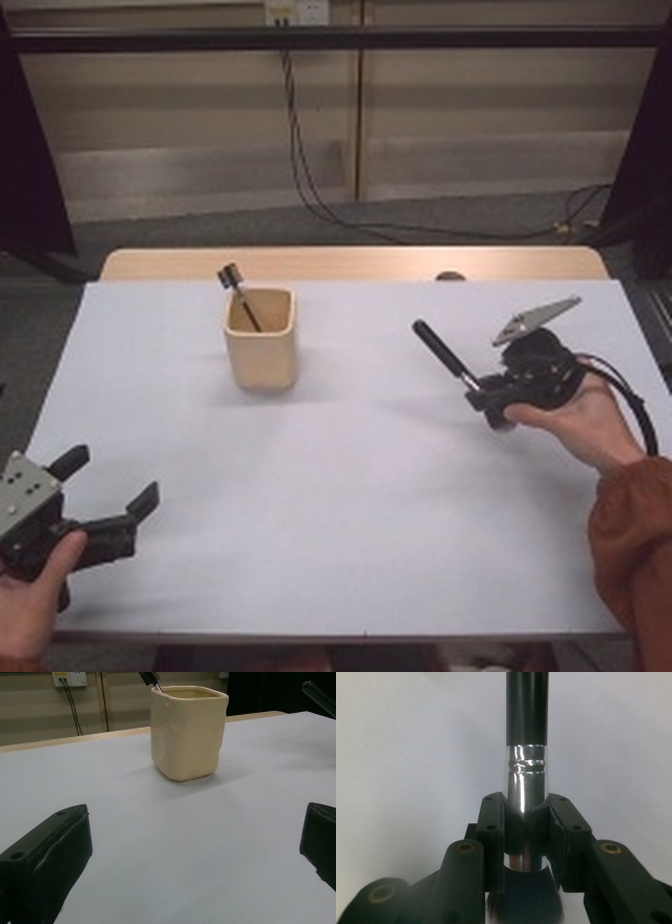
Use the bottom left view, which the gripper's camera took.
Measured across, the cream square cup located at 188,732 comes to 9.4 cm.
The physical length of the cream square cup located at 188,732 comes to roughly 13.4 cm.
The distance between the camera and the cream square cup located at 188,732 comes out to 26.8 cm.
